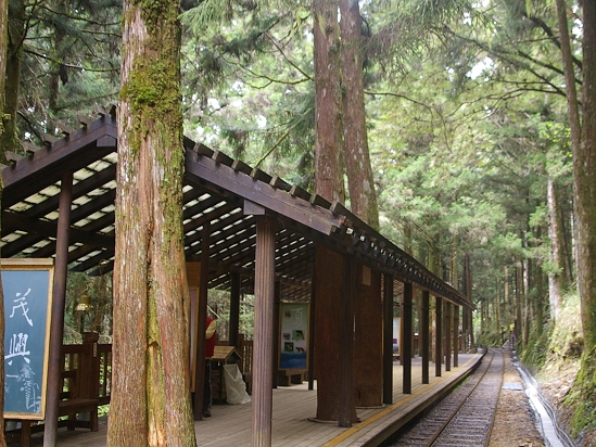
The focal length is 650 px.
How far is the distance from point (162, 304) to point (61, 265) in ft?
6.25

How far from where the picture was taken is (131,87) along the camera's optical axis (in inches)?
255

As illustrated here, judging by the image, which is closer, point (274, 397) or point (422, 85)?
point (274, 397)

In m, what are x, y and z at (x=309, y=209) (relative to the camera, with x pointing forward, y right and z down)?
(6.80, 0.13, -0.14)

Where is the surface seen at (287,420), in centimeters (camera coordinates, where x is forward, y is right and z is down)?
(1066, -17, 321)

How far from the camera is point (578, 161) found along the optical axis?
516 inches

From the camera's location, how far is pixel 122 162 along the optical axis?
6.41 meters

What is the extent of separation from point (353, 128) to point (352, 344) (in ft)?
19.7

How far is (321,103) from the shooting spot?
1231 cm

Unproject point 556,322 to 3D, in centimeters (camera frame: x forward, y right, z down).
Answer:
(2349, 958, 369)

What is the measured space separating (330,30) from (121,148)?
7343 mm

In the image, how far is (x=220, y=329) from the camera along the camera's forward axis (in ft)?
94.2

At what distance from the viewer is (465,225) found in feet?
91.6

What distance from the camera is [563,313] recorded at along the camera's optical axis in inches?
859

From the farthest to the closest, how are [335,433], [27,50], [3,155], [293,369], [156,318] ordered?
[293,369], [27,50], [335,433], [3,155], [156,318]

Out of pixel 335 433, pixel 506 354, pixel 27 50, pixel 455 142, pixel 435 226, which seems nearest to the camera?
pixel 335 433

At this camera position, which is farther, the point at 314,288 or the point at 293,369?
the point at 293,369

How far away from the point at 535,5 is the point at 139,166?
11.5 m

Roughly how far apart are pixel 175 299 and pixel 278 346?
9.99 meters

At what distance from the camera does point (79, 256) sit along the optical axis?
10.0 metres

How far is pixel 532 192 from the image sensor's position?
91.5 ft

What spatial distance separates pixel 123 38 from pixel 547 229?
3099 cm

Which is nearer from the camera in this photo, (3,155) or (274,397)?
(3,155)
